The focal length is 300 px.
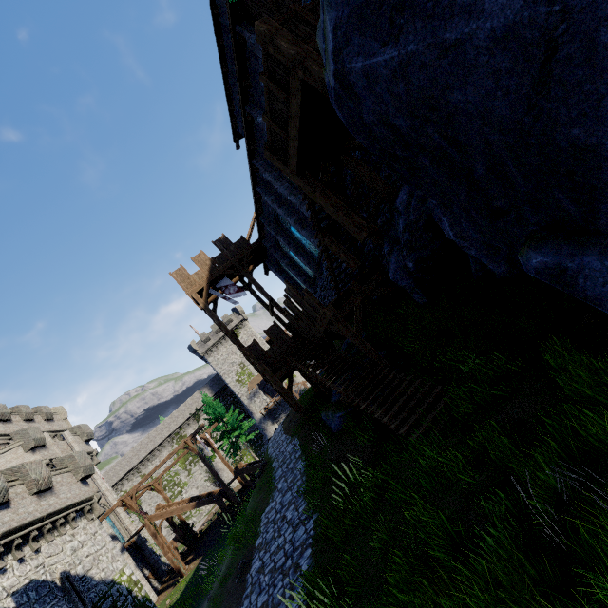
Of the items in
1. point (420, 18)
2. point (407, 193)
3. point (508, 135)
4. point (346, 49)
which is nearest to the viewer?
point (420, 18)

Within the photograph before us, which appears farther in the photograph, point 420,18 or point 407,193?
point 407,193

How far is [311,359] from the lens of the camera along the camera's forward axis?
53.7 ft

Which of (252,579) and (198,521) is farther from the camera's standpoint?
(198,521)

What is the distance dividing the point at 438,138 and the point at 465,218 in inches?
75.1

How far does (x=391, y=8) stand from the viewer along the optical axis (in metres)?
2.38

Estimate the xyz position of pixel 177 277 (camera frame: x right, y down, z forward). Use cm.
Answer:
(-934, -192, 2239)

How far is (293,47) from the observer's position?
583 centimetres

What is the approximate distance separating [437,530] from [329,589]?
119 inches

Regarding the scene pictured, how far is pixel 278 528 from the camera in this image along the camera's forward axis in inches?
400

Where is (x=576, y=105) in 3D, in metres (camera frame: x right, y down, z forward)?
(1.83, -1.33, 2.04)

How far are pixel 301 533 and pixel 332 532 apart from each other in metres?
2.14

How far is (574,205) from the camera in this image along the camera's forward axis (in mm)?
2785

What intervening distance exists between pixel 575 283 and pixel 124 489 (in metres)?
63.2

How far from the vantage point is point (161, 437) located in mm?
51406

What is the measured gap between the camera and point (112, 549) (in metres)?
19.0

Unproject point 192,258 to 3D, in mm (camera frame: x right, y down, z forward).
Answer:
(-8428, -3407, 22953)

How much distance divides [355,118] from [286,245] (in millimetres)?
17279

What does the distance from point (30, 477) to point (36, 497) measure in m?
1.11

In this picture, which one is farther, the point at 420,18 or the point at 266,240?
the point at 266,240

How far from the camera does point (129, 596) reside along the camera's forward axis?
57.4 feet

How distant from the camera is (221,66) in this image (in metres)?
17.7

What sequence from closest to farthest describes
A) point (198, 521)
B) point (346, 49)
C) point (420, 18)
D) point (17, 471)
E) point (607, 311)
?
point (420, 18)
point (346, 49)
point (607, 311)
point (17, 471)
point (198, 521)
